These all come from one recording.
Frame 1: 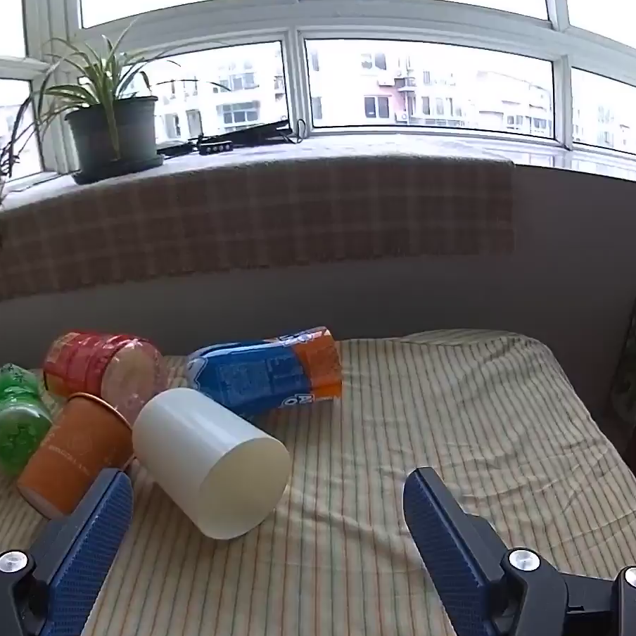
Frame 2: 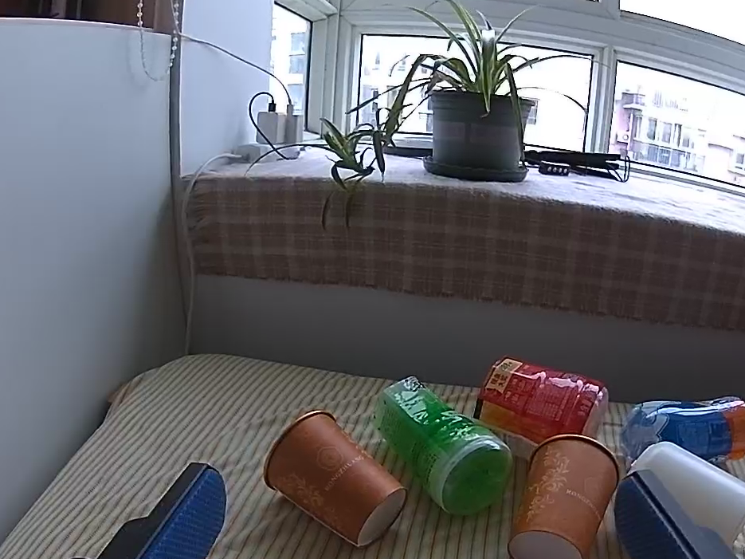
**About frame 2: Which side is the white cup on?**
Right.

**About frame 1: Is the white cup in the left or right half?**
Left.

